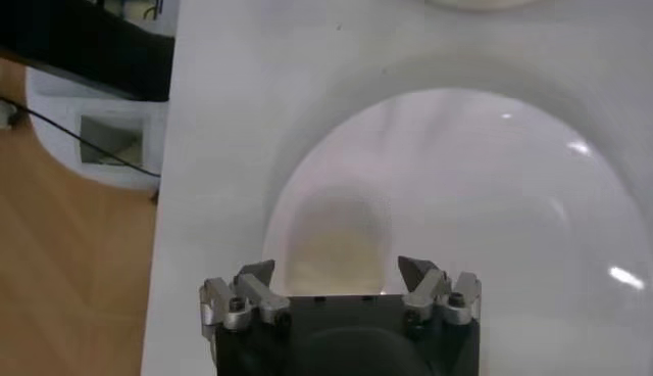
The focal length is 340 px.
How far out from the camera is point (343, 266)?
288 mm

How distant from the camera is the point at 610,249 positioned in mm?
270

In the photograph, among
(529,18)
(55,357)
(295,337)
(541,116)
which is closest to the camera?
(295,337)

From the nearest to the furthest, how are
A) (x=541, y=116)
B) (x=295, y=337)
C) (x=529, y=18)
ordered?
(x=295, y=337) → (x=541, y=116) → (x=529, y=18)

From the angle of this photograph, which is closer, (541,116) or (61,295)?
(541,116)

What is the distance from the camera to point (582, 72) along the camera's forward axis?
0.300m

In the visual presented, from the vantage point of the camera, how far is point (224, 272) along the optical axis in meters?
0.303

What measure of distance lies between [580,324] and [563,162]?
0.134m

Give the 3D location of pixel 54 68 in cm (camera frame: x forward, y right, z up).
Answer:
(67.4, -55.7, 25.3)

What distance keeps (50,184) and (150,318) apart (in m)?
1.143

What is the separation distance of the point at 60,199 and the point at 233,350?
131.2 centimetres

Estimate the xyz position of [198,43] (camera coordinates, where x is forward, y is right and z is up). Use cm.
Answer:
(32.0, -12.5, 14.4)

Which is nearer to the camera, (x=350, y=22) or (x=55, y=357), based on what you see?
(x=350, y=22)

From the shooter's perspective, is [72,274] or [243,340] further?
[72,274]

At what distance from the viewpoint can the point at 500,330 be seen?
28.2 cm

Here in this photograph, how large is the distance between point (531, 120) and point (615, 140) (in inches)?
3.57

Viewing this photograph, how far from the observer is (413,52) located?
309 millimetres

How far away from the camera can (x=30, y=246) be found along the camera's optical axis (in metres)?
1.115

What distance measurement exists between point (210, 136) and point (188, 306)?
15.6cm

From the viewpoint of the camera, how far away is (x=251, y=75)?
315 millimetres

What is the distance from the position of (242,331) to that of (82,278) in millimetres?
1245

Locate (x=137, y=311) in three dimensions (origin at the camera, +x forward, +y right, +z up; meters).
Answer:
(1.068, -0.615, -0.374)

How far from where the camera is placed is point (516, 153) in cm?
28.3
